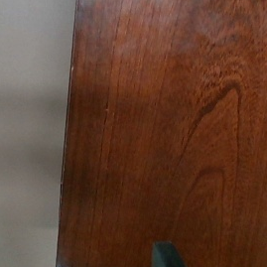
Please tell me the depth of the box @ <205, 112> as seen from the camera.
About 15.6 inches.

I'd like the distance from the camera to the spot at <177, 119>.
The depth is 15.5 inches.

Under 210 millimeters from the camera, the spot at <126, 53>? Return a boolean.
false

